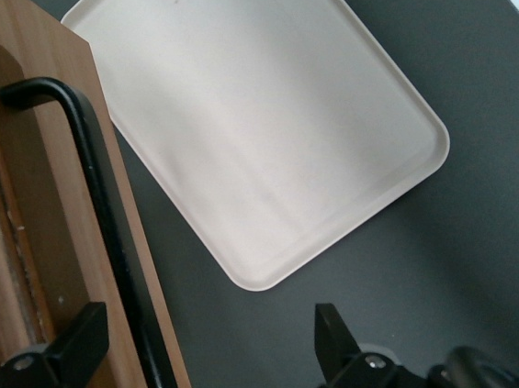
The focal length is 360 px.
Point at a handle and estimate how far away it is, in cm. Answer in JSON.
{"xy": [32, 92], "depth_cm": 15.1}
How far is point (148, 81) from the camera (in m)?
0.405
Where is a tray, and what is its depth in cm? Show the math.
Location: (263, 105)
Endpoints: (146, 165), (351, 12)
Span in the image = sqrt((351 - 146)**2 + (165 - 12)**2) = 256 px
Physical span ~ 27.7 cm
Depth = focal length * physical span / span in the image = 360 * 27.7 / 256 = 39.0 cm
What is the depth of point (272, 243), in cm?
39.5
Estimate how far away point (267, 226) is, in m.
0.394
